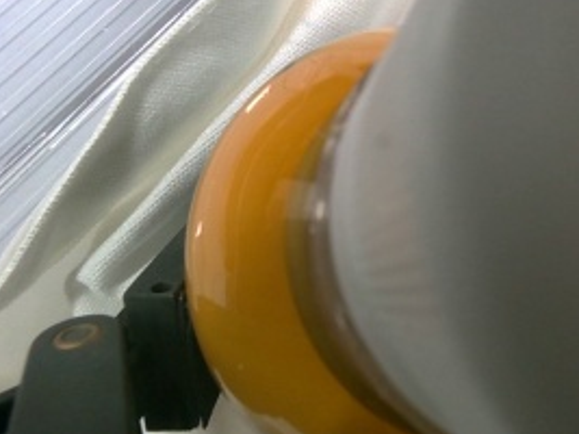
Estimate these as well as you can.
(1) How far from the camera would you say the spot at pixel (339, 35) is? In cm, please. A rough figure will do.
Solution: Around 11 centimetres.
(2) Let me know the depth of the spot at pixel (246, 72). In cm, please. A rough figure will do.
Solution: Around 10 centimetres.
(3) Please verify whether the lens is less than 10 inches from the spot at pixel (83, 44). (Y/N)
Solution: Y.
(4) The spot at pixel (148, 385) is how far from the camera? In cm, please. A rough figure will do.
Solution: Around 9 centimetres.
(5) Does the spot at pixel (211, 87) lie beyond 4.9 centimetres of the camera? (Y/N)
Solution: Y.
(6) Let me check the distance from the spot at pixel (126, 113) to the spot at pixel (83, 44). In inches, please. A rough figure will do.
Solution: Around 5 inches.
